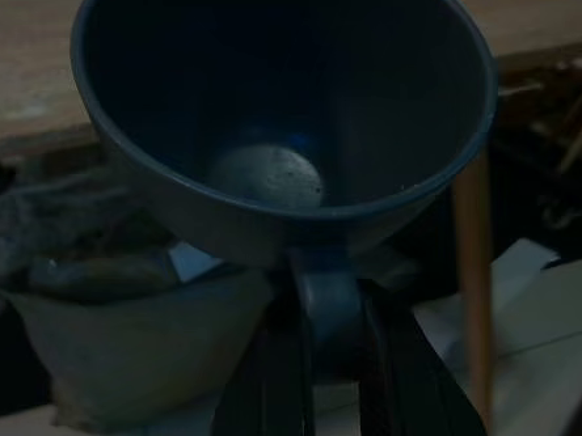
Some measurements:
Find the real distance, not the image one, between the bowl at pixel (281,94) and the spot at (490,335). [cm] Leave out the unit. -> 66
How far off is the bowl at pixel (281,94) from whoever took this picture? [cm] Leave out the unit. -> 17
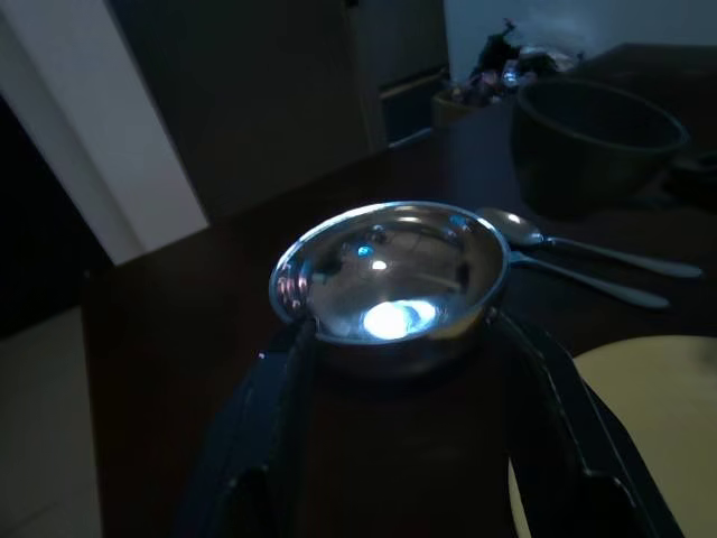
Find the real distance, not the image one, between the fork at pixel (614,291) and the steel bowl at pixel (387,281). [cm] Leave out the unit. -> 17
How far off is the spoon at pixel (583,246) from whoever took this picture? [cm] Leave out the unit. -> 38
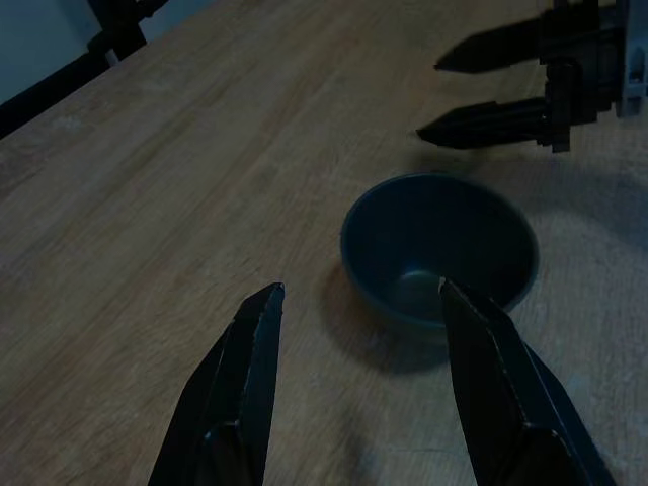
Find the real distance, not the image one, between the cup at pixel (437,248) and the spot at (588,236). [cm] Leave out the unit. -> 11
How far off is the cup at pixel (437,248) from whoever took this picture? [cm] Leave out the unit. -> 25
